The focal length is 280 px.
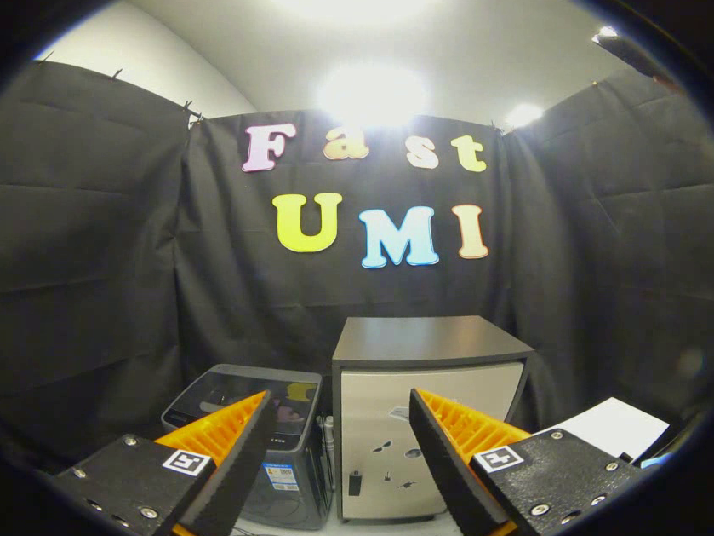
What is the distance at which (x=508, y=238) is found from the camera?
4.321 feet

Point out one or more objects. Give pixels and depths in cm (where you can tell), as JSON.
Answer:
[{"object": "washing machine", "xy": [267, 438]}, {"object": "squat cabinet", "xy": [427, 381], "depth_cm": 45.4}]

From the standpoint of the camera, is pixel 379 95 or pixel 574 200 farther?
pixel 379 95

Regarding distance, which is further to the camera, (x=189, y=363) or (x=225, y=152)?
(x=225, y=152)

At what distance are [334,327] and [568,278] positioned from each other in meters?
1.088

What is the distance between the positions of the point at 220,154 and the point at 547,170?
164.7 centimetres

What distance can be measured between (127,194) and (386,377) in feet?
3.929

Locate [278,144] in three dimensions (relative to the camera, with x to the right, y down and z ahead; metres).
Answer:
(-0.404, -0.752, 1.297)

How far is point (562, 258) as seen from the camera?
985 millimetres

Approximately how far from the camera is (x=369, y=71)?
1.936 m

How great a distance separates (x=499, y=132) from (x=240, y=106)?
86.92 inches

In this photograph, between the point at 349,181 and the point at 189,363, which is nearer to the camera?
the point at 189,363

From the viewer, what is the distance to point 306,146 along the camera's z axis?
132.5 centimetres

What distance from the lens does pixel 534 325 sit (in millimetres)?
1086

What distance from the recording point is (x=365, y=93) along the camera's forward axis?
7.275 ft

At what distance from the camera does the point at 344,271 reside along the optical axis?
1.297 meters

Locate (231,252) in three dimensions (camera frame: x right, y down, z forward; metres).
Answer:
(-0.581, -0.086, 1.207)

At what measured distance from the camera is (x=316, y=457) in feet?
1.852
